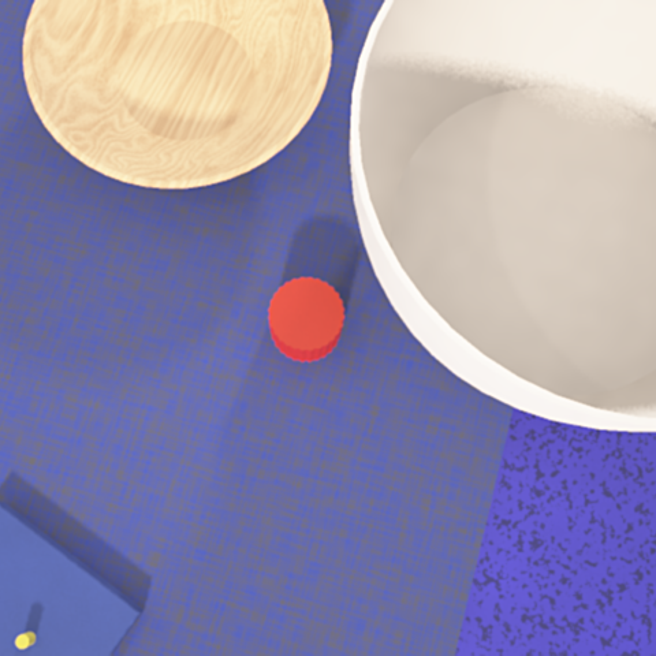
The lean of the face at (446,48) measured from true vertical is 15 deg.
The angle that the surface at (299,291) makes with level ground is 0 deg.
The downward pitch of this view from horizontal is 77 deg.
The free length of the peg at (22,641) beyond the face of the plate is 0.7 cm.
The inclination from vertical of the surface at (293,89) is 49 deg.
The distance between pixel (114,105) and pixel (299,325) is 12.5 cm.
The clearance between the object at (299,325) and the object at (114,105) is 4.4 cm.
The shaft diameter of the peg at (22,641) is 0.5 cm.
